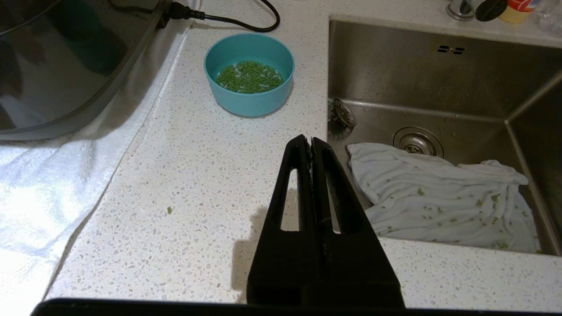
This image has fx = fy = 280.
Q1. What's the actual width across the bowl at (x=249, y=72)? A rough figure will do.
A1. 11 cm.

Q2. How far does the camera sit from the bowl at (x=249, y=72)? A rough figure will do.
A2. 38 cm.

